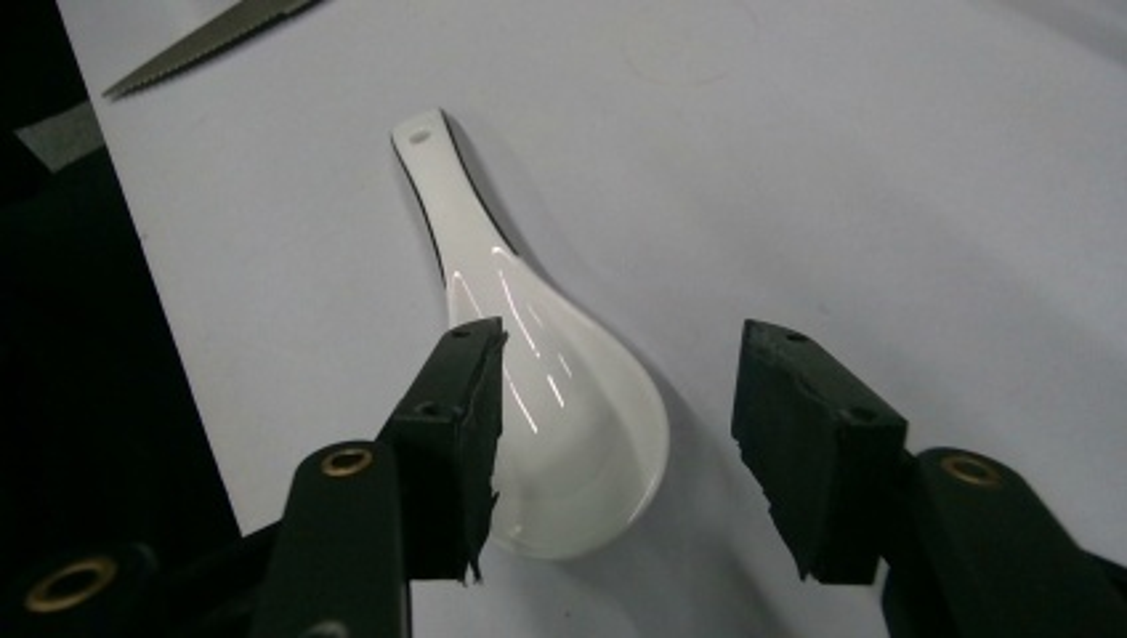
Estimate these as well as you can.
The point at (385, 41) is 0.0 centimeters above the table.
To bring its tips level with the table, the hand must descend 1.7 centimeters.
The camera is 12.1 centimeters above the table.
